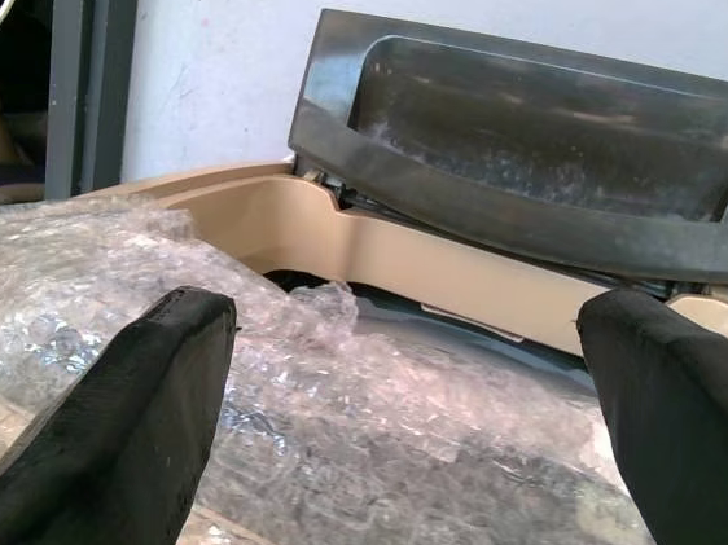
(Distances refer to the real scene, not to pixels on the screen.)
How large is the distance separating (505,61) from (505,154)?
8.2cm

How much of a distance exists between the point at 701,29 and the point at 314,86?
1.266 ft

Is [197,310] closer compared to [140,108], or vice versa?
[197,310]

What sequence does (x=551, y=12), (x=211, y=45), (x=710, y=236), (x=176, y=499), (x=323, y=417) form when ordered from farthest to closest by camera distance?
(x=211, y=45), (x=551, y=12), (x=710, y=236), (x=323, y=417), (x=176, y=499)

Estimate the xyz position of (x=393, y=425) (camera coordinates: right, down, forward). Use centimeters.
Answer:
(0.9, 4.6, 15.7)

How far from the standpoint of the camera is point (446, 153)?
0.489 metres

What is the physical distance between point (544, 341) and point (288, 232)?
0.273 metres

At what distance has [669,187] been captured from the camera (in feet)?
1.444

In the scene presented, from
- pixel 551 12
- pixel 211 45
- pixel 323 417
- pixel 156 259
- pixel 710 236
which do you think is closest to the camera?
pixel 323 417

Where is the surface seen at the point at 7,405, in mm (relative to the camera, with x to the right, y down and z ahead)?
(-102, 38, 150)

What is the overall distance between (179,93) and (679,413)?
2.580 feet

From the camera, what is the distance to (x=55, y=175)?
30.91 inches

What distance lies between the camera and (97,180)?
0.804 m

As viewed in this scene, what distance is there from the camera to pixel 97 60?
723 millimetres

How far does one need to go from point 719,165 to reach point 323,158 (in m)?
0.342

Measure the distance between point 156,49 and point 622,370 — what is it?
2.596 ft

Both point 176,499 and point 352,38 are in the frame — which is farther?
point 352,38

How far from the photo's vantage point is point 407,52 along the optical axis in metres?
0.489

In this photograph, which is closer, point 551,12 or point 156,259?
point 156,259

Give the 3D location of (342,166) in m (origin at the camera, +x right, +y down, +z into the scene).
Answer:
(-0.021, -0.103, 0.511)

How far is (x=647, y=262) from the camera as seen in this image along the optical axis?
0.448 m

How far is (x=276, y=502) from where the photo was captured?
14.3cm

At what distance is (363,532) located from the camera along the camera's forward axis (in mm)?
139
